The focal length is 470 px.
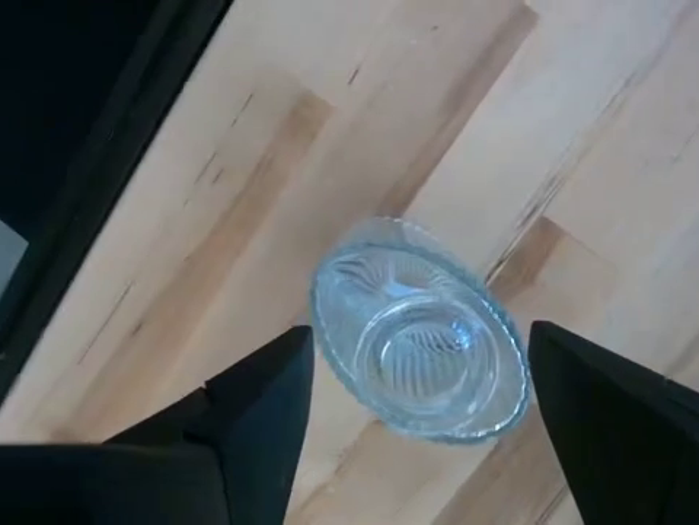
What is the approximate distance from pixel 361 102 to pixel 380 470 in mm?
151

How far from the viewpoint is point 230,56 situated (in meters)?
0.176

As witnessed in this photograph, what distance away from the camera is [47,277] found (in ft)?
0.647

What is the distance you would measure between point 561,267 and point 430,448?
0.093 m

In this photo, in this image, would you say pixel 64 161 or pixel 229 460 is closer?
pixel 229 460

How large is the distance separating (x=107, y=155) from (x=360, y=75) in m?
0.101

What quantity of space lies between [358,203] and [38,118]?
0.126m

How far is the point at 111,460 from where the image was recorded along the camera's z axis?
0.132 feet

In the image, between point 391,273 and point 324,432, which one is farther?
point 324,432

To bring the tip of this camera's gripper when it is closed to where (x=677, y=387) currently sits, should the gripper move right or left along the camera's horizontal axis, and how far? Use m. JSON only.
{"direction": "right", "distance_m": 0.033}

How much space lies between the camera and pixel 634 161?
6.77 inches

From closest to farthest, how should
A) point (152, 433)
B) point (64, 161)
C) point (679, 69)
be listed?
point (152, 433) → point (679, 69) → point (64, 161)

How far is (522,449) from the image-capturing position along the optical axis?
19.6cm

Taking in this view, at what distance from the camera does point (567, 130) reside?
0.564 ft

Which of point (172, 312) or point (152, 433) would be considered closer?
point (152, 433)

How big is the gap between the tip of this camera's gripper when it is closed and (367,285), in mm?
20

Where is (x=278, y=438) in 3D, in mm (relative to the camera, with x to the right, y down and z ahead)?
(-12, 29, 80)

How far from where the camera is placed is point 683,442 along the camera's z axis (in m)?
0.055

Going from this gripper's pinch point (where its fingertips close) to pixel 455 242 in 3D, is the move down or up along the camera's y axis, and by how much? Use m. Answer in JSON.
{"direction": "up", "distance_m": 0.027}

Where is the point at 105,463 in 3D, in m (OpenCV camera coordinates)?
(-0.020, 0.016, 0.040)

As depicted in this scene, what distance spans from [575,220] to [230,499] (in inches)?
6.36

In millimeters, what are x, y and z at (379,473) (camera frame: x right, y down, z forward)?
(13, 91, 203)

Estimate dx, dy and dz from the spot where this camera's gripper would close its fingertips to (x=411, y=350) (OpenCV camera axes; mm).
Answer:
(-3, 2, 3)

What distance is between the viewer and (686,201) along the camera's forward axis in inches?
6.82

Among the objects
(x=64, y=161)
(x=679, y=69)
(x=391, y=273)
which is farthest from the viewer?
(x=64, y=161)

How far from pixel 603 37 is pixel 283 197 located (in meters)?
0.132

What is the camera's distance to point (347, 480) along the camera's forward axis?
0.671 feet
